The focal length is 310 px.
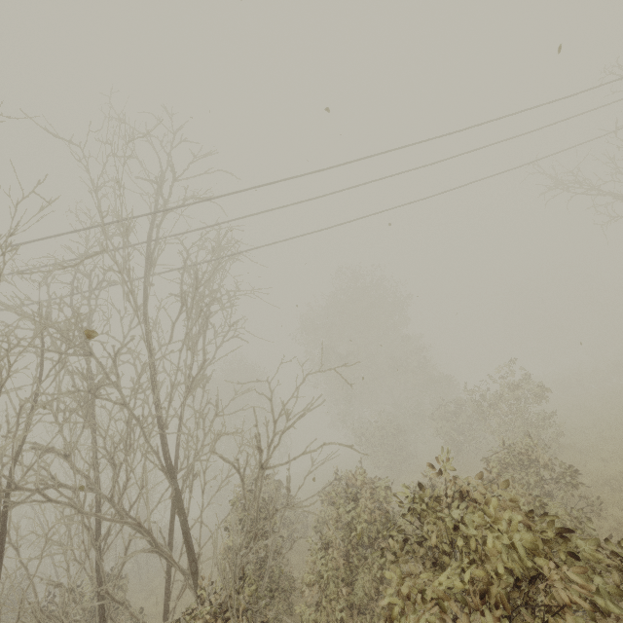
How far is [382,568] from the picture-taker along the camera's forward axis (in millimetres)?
5965

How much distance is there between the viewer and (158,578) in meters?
15.5

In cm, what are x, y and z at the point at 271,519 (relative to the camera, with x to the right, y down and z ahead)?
(-72, 369, 554)

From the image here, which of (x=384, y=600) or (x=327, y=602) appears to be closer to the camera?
(x=384, y=600)

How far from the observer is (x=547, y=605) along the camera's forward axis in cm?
328

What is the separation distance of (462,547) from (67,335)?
7.44 metres

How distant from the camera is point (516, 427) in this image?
1348cm

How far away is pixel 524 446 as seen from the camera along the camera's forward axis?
8609 mm

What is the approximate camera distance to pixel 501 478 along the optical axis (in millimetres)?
6570

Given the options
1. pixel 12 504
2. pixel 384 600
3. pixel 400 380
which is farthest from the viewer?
pixel 400 380

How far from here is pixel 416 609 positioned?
3545 millimetres

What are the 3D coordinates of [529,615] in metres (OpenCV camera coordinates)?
(2.30, 3.21, 3.29)

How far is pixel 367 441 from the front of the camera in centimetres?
2122

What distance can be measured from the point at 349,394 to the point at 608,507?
2010 centimetres

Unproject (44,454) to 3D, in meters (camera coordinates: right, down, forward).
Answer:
(-4.54, 2.42, 5.30)

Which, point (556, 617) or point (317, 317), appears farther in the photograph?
point (317, 317)

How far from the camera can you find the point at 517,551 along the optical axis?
3188 millimetres

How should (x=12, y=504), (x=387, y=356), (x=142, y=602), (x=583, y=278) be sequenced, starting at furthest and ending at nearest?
(x=583, y=278)
(x=387, y=356)
(x=142, y=602)
(x=12, y=504)

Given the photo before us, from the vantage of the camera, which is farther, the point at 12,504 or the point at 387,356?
the point at 387,356

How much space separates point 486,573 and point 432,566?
1967 millimetres
